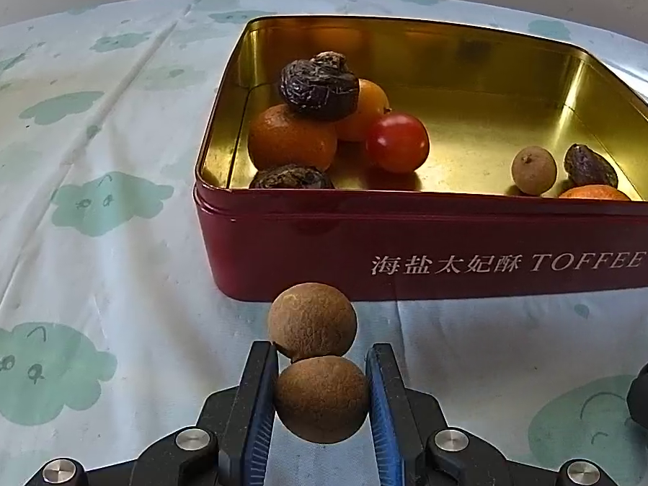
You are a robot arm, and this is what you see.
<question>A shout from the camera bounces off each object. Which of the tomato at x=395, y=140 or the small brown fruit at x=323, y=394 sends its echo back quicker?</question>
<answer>the small brown fruit</answer>
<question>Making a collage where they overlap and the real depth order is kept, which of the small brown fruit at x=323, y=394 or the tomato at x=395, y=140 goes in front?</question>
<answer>the small brown fruit</answer>
